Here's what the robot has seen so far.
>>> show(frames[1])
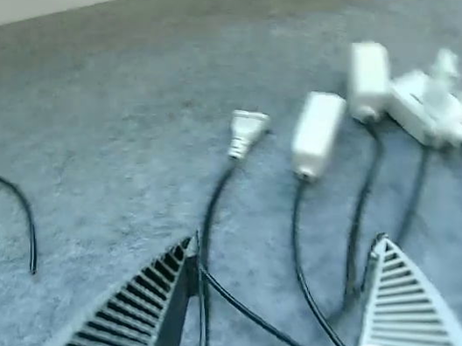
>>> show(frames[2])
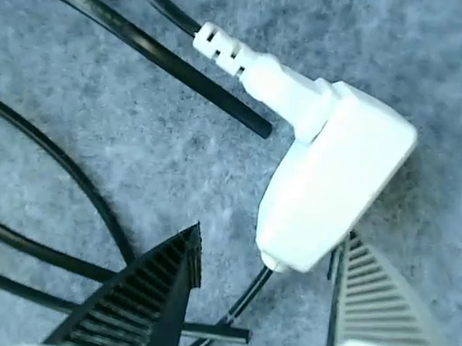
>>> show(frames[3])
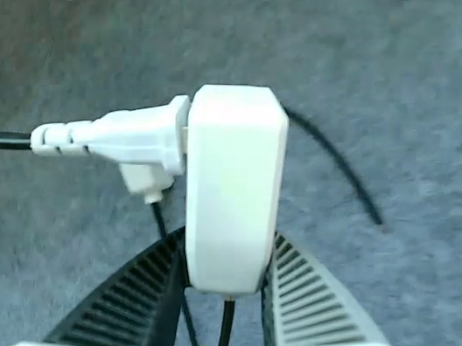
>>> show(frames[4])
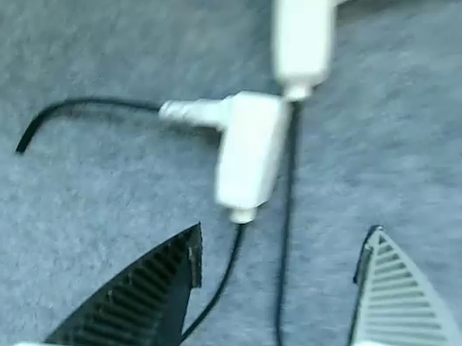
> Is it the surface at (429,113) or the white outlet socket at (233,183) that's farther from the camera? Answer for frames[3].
surface at (429,113)
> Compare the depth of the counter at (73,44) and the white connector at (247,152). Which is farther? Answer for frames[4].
counter
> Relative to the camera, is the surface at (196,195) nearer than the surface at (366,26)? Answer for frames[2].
no
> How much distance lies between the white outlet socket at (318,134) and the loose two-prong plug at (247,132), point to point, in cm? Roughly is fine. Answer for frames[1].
5
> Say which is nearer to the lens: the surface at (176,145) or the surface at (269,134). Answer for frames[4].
surface at (269,134)
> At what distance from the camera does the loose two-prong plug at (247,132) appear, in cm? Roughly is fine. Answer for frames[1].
26
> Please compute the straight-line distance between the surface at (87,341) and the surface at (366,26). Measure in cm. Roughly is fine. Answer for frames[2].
10
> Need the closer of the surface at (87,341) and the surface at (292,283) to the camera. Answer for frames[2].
surface at (87,341)
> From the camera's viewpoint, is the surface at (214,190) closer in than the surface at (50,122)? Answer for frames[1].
yes
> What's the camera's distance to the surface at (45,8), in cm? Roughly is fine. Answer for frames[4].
23
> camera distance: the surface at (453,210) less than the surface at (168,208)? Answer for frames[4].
yes
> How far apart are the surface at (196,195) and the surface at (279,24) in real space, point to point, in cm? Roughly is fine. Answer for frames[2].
6
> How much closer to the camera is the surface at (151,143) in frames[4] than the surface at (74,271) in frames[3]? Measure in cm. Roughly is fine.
8
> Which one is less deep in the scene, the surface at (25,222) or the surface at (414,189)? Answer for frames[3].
surface at (414,189)
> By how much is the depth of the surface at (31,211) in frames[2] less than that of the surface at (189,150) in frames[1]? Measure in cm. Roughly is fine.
12
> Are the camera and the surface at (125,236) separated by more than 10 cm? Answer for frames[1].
yes
